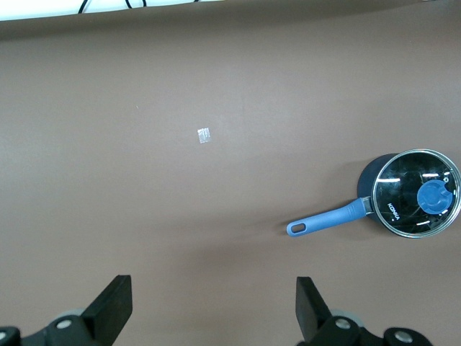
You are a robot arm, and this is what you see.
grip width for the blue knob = 5 cm
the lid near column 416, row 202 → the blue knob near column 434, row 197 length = 4 cm
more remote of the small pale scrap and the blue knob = the small pale scrap
